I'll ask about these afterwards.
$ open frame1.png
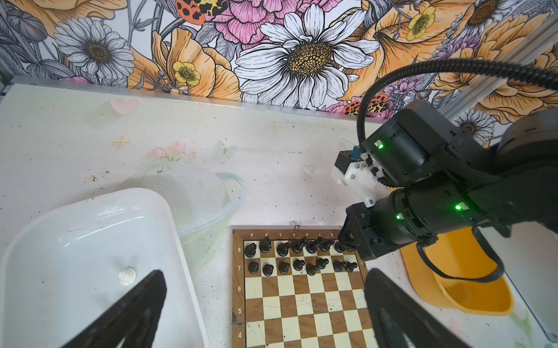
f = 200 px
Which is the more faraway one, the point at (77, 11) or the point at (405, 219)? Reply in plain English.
The point at (77, 11) is further away.
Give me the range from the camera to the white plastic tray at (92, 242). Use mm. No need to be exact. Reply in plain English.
About 278 mm from the camera.
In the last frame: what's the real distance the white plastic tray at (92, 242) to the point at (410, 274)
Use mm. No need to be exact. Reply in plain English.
roughly 535 mm
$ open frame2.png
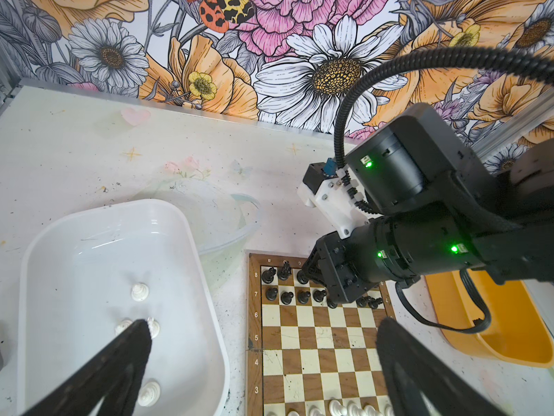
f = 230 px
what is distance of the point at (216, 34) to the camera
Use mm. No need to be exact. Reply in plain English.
Approximately 413 mm.
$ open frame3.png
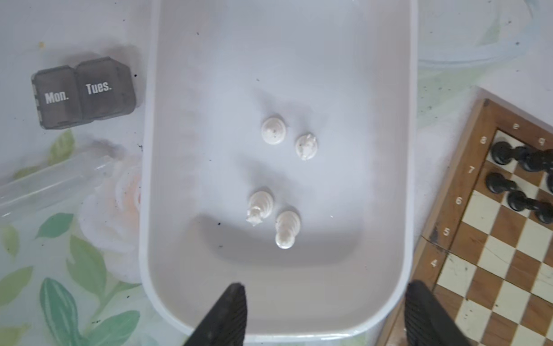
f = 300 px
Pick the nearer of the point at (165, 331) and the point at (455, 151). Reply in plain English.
The point at (455, 151) is closer.
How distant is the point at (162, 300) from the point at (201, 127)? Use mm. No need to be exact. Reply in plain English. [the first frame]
About 405 mm.
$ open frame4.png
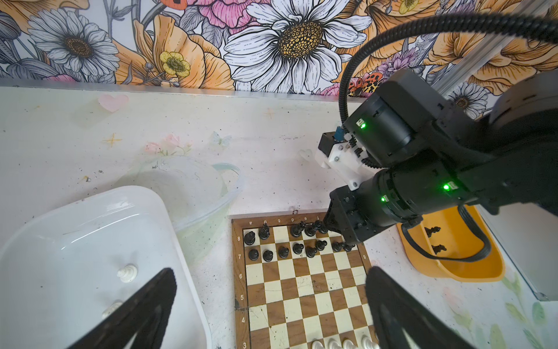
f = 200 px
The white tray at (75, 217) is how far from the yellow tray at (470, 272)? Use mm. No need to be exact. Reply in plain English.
670 mm
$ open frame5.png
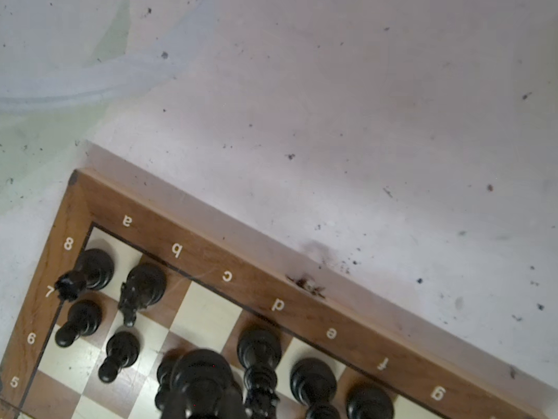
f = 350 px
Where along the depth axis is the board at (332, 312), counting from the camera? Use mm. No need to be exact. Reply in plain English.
Roughly 161 mm from the viewpoint.
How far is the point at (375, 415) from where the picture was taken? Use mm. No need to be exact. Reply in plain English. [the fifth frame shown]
Somewhere near 159 mm.
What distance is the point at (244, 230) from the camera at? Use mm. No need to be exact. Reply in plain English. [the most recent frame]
It's roughly 168 mm from the lens.
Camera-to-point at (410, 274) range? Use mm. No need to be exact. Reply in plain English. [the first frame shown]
Somewhere near 412 mm.
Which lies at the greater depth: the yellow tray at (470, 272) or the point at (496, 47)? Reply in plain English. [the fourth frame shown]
That's the point at (496, 47).
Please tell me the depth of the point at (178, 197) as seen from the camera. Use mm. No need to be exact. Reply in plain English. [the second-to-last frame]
Estimated at 343 mm.
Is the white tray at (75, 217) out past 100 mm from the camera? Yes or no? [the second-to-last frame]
yes
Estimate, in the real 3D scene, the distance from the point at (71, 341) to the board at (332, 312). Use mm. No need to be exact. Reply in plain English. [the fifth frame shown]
Looks like 112 mm.
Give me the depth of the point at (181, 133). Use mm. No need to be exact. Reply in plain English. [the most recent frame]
Somewhere near 159 mm.
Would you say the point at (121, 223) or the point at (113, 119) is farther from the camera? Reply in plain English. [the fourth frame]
The point at (113, 119).
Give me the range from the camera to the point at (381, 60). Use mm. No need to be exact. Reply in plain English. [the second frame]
Close to 495 mm.
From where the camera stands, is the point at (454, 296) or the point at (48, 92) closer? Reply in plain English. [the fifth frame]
The point at (48, 92) is the nearer one.
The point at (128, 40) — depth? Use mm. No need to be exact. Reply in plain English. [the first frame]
It's 383 mm away.
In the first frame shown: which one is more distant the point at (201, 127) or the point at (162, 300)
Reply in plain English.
I'd go with the point at (201, 127).
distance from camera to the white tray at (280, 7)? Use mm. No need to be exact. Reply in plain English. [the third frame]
About 238 mm from the camera.
